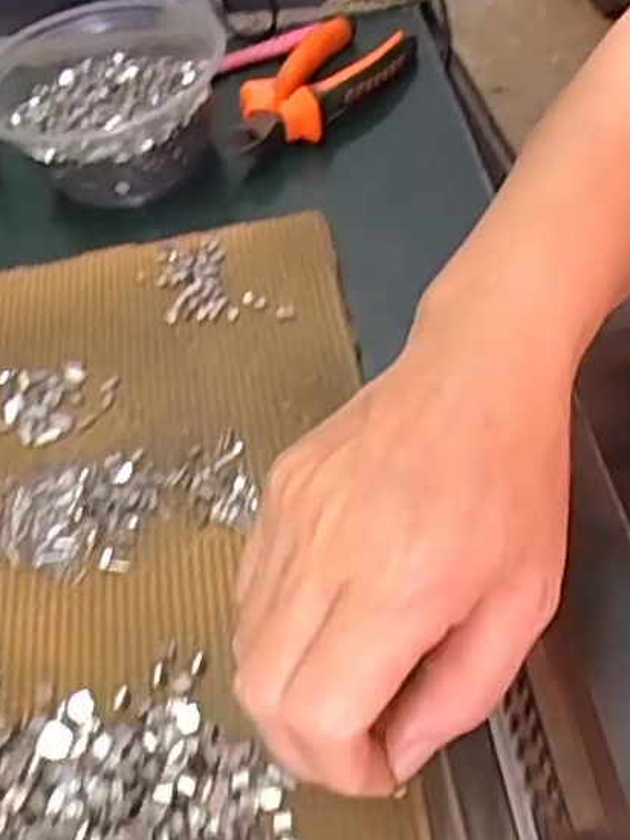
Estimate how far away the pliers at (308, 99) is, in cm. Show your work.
Edge pixels: (246, 151), (397, 30)
Physical span across the line of sight ≈ 11.5 cm
Apparent span = sqrt((397 - 246)^2 + (151 - 30)^2) = 193 px
Focal length ≈ 910 px
Distance = focal length * physical span / apparent span = 910 * 11.5 / 193 = 54.2 cm
